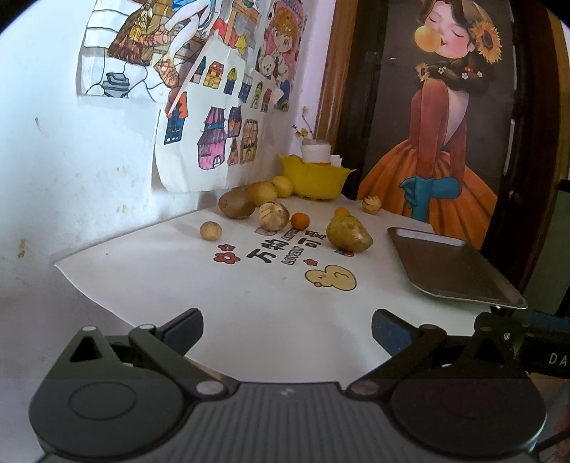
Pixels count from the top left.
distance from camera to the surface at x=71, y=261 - 8 inches
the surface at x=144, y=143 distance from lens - 11 inches
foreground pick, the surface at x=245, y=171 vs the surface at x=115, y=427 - the surface at x=115, y=427
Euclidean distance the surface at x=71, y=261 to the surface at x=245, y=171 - 16 inches
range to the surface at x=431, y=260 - 16 inches
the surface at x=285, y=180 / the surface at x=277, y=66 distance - 12 inches
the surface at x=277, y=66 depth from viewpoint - 22 inches
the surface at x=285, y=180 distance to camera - 26 inches
